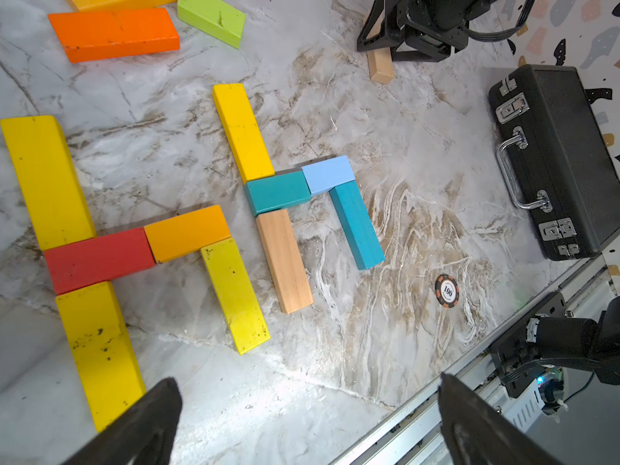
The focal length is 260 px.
<question>Please tell me the depth of the teal block near 276,192 as seen from the camera.
A: 9.9 inches
B: 6.9 inches</question>
<answer>A: 9.9 inches</answer>
<question>Identify the one closer to the camera: the spot at 510,258 or the long yellow block near 243,133.
A: the spot at 510,258
B: the long yellow block near 243,133</question>
<answer>B: the long yellow block near 243,133</answer>
<question>At what distance from the camera does the red block near 98,260 appear?
A: 4.7 inches
B: 7.3 inches</question>
<answer>B: 7.3 inches</answer>
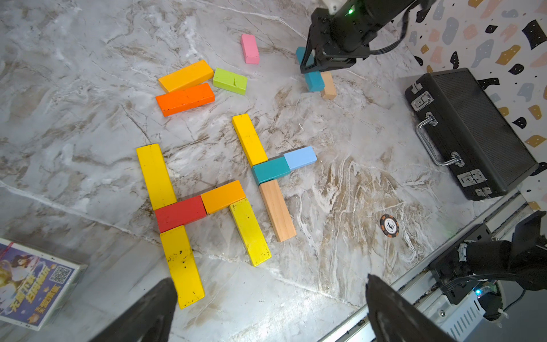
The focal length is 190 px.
<question>Please tell me the depth of the light blue block near 301,157 as seen from the camera.
A: 22.0 inches
B: 13.5 inches
C: 8.2 inches
D: 36.0 inches</question>
<answer>B: 13.5 inches</answer>
<question>At what distance from the camera does the wood bar near 278,210 appear?
A: 11.8 inches
B: 7.2 inches</question>
<answer>A: 11.8 inches</answer>
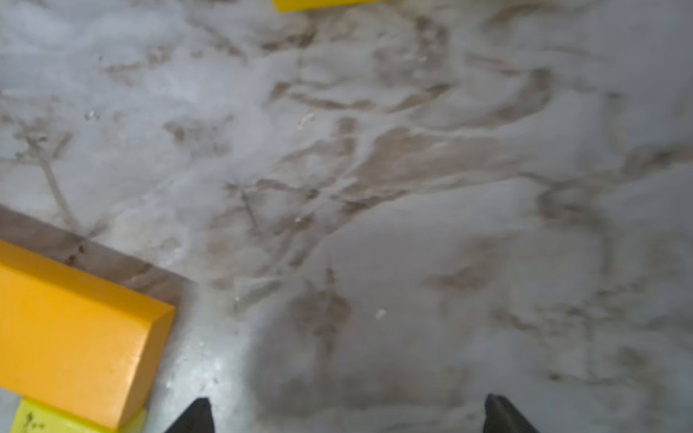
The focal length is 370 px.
<question>Please tell me the depth of the orange bar near 39,323 as seen from the camera.
A: 0.9 inches
B: 0.4 inches
C: 3.9 inches
D: 1.9 inches</question>
<answer>C: 3.9 inches</answer>
<question>At what distance from the camera does the spot at 605,281 appear?
A: 4.5 inches
B: 9.2 inches</question>
<answer>A: 4.5 inches</answer>
